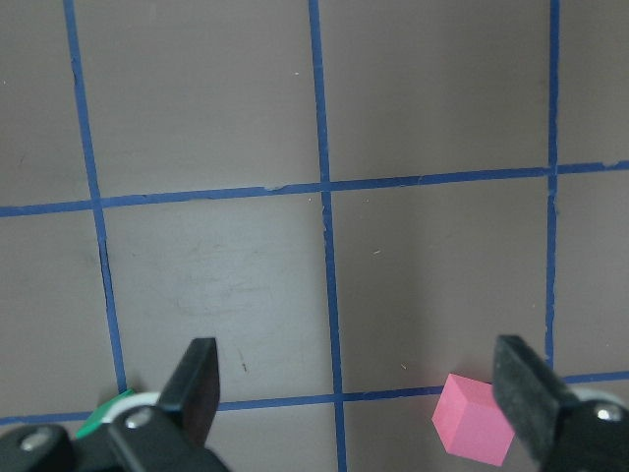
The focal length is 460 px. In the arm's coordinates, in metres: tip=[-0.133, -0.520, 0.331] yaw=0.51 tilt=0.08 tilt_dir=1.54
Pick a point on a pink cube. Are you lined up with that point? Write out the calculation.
Pink cube: pixel (474, 432)
Where the gripper would land: (328, 228)
Gap right in the picture ≈ 0.141 m
Gap up in the picture ≈ -0.199 m
Picture right, in the arm's axes = (cos(yaw), sin(yaw)) = (cos(0.51), sin(0.51)) = (0.873, 0.488)
Picture up, in the arm's axes = (-sin(yaw), cos(yaw)) = (-0.488, 0.873)
Move = gap right * picture right + gap up * picture up = 0.141 * (0.873, 0.488) + (-0.199) * (-0.488, 0.873) = (0.220, -0.105) m
Target = tip + move = (-0.133, -0.520) + (0.220, -0.105) = (0.087, -0.625) m
Length of the move = sqrt(0.220^2 + (-0.105)^2) = 0.244 m
Lined up (within 0.02 m)? 0.244 >= 0.02, so no
